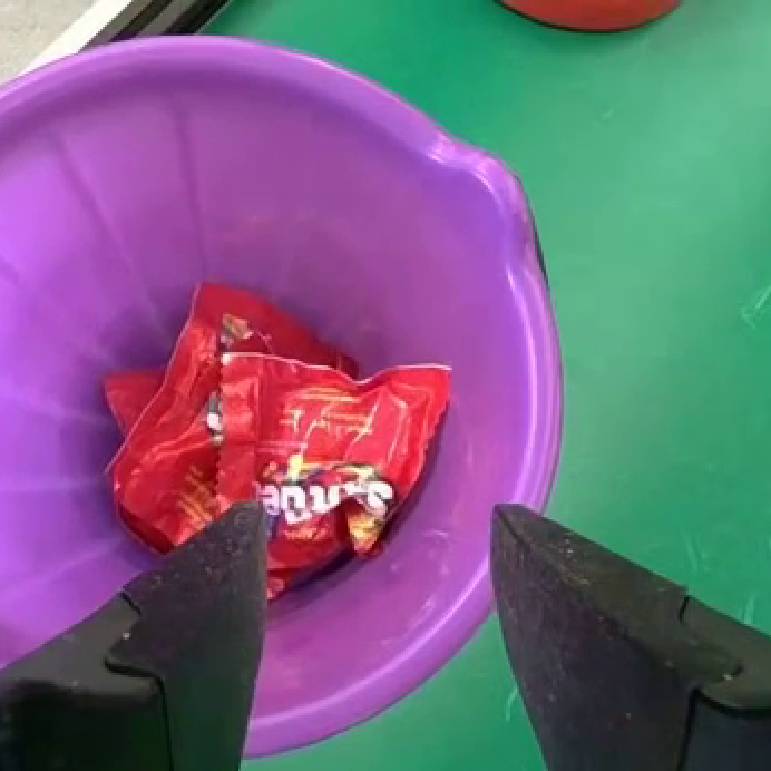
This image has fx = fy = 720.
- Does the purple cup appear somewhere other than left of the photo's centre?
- no
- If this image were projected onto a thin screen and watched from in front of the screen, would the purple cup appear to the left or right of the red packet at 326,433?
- left
